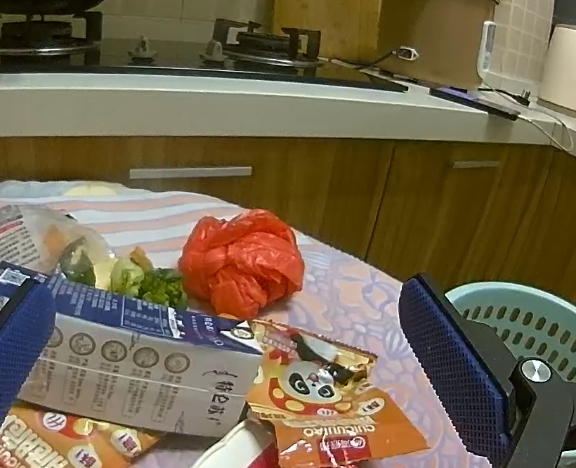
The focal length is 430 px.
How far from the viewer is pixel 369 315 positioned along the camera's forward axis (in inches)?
12.93

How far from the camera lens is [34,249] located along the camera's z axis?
220mm

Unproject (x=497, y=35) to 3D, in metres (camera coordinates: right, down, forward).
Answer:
(0.694, -0.592, 1.159)

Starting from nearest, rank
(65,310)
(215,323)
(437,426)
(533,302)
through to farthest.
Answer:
(65,310)
(215,323)
(437,426)
(533,302)

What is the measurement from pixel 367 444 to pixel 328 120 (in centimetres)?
40.6

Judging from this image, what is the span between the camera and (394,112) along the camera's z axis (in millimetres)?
553

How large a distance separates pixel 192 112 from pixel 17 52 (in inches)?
12.22

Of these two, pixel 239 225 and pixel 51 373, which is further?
pixel 239 225

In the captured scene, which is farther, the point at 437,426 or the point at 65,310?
the point at 437,426

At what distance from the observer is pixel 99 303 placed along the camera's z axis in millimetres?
182

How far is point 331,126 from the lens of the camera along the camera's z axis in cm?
51.9

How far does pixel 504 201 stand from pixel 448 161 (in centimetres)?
23.8

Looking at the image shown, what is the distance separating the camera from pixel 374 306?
1.120 ft

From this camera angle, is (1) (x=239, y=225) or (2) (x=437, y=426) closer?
(2) (x=437, y=426)

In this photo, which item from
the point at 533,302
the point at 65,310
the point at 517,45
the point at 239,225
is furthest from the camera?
the point at 517,45

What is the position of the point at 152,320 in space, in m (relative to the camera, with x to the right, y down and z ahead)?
(-0.061, 0.041, 0.189)

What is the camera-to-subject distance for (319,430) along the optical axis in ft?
0.60

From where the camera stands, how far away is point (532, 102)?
954 millimetres

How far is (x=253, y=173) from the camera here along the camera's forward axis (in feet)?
1.70

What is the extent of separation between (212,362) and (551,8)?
1601mm

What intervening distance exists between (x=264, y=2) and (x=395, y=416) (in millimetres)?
1007

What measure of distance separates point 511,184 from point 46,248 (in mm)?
831

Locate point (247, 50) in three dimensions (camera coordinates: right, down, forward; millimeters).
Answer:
(-67, -322, 710)
